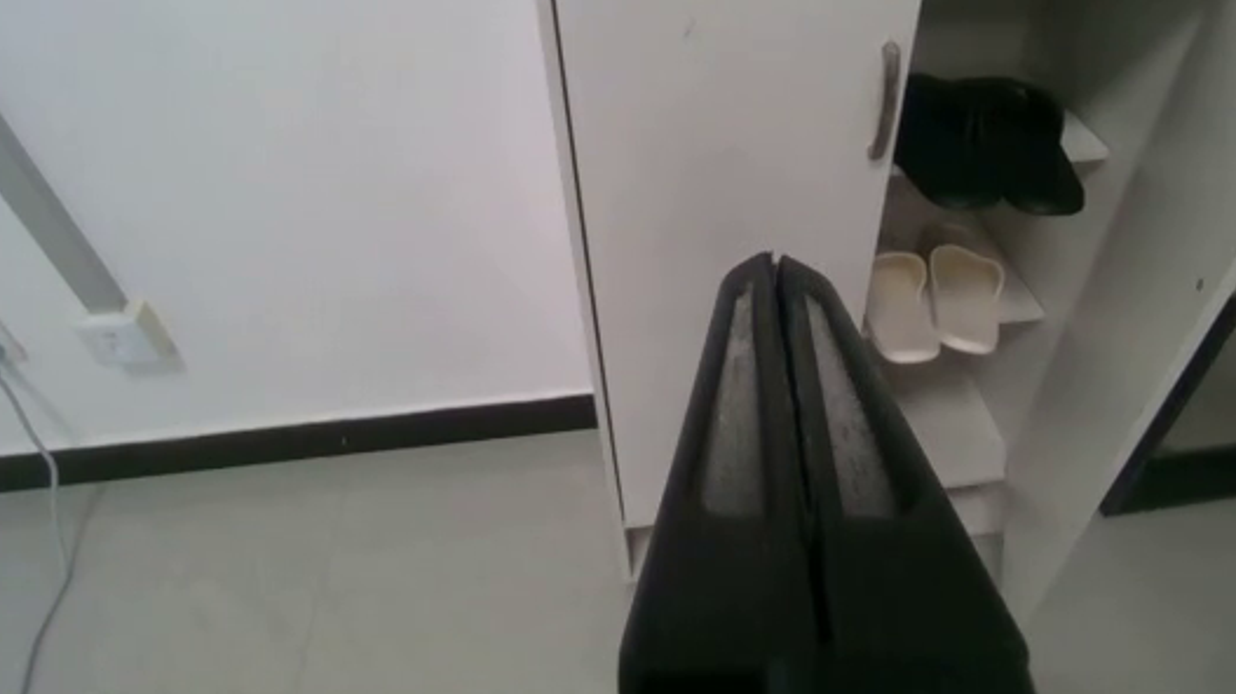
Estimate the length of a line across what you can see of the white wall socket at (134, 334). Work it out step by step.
Physical size ≈ 7.7 cm
Endpoints: (91, 349), (162, 326)
Apparent size = √((162 - 91)² + (349 - 326)²) = 75 px
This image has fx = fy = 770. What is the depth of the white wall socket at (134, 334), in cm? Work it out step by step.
Distance = focal length · physical size / apparent size = 770 · 7.7 / 75 = 79.1 cm
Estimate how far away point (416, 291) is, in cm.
88.2
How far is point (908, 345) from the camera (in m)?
0.735
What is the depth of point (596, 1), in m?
0.433
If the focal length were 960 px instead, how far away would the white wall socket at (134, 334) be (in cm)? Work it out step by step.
Distance = focal length · physical size / apparent size = 960 · 7.7 / 75 = 98.6 cm
